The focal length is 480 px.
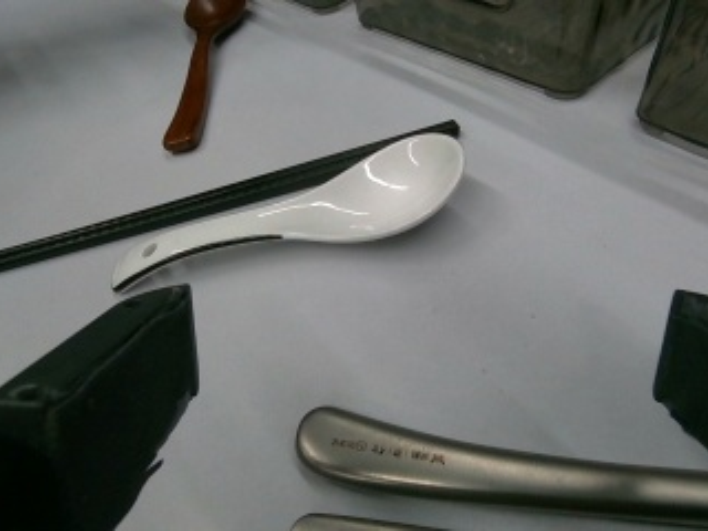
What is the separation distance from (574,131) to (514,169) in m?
0.03

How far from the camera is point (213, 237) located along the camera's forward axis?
0.553 ft

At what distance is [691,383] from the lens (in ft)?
0.25

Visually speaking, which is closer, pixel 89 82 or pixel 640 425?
pixel 640 425

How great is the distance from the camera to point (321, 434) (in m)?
0.13

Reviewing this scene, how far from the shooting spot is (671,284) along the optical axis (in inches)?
5.46

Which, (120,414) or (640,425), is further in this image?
(640,425)

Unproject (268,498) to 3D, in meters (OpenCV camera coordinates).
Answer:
(-0.022, 0.060, 0.123)

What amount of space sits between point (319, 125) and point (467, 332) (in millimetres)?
129

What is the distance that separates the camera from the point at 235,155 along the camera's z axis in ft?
0.73

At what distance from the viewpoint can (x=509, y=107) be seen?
0.21 meters

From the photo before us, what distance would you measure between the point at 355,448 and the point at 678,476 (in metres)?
0.07

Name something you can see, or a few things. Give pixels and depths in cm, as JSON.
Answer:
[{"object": "grey metal cutlery handle", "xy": [483, 465], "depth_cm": 11.3}]

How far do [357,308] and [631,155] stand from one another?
4.65 inches

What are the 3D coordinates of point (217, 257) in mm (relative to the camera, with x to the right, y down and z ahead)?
(-50, -3, 182)

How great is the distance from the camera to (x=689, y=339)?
0.253ft

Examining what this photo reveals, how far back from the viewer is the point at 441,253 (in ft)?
0.54
